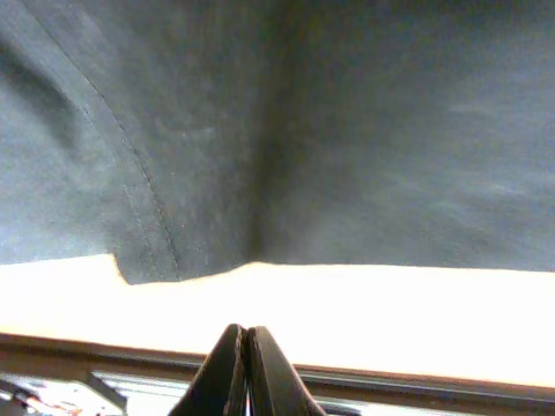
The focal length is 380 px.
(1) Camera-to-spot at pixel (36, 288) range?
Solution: ~0.196 metres
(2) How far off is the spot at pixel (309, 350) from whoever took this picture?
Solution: ~0.204 metres
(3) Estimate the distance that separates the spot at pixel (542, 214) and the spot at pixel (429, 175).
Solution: ~0.036 metres
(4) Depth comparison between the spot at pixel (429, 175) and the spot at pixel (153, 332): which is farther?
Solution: The spot at pixel (153, 332)
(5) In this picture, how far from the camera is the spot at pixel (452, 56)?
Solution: ~0.082 metres
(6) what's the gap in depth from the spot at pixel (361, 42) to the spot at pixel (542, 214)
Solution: ~0.031 metres
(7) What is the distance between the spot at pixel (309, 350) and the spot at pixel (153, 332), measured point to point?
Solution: ~0.092 metres
